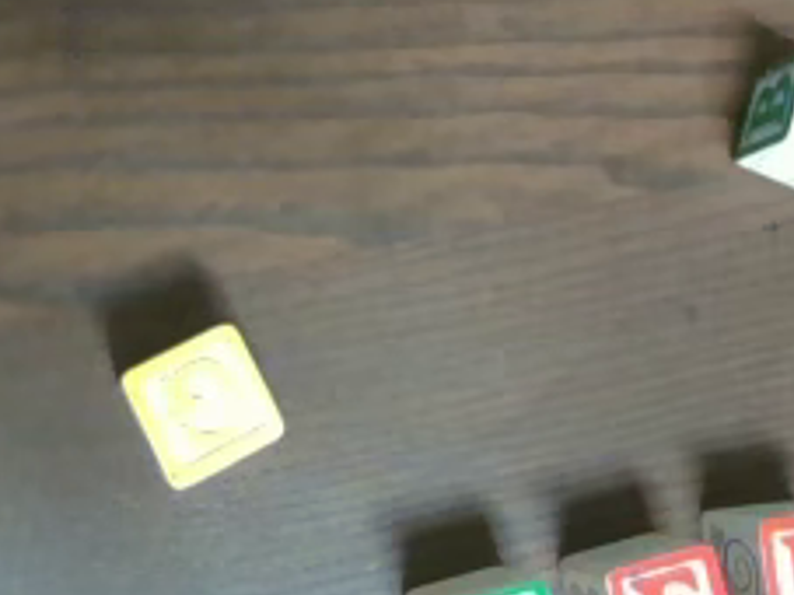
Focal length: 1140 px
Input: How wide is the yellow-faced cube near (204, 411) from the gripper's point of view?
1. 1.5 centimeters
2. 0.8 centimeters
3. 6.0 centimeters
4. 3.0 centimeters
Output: 4
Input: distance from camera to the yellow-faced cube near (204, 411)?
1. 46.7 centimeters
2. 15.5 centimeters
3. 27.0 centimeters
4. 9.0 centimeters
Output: 3
